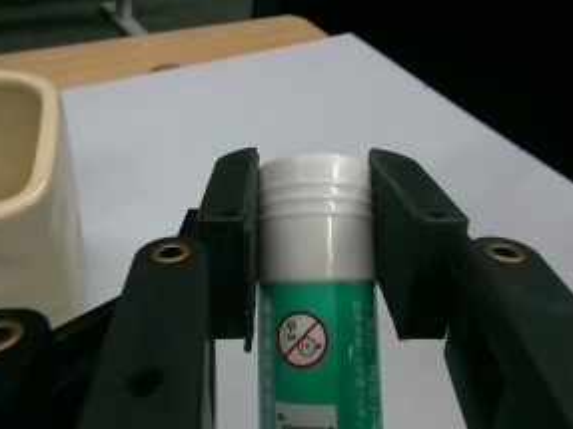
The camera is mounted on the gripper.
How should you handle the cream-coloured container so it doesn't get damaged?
Gently, without knocking it over
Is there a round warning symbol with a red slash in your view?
Yes, there is.
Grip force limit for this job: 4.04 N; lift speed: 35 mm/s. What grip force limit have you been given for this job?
4.04 N
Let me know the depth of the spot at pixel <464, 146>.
42.2 cm
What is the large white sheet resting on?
The white sheet is on a wooden table.
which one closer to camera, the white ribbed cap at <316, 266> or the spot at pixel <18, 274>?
the white ribbed cap at <316, 266>
